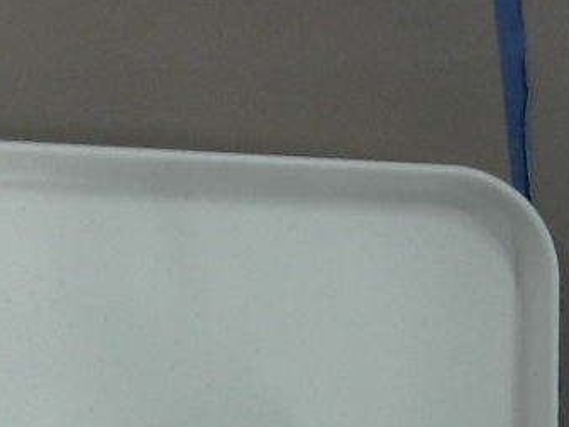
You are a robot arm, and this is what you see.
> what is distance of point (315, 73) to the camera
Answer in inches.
10.6
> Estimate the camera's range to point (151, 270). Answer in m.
0.257
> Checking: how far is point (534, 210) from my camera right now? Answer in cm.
25.3
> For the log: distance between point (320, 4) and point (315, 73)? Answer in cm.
2.5
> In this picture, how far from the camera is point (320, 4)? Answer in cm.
27.3
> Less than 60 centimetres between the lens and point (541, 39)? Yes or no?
yes
